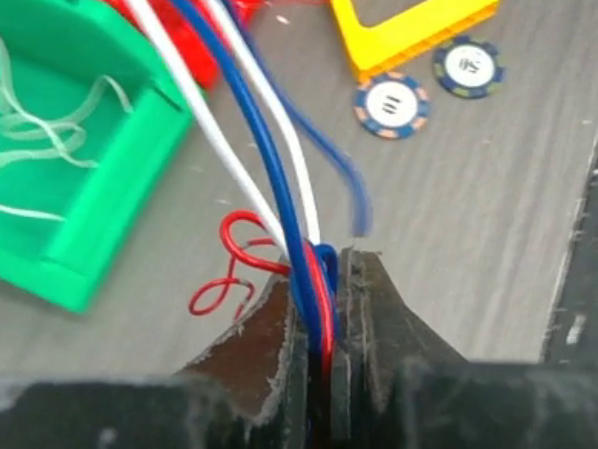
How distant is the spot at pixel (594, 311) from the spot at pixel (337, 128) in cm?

16.2

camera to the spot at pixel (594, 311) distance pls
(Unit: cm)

32.5

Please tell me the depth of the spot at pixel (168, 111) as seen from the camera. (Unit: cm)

31.9

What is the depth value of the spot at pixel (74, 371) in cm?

32.0

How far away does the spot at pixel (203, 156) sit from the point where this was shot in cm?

35.2

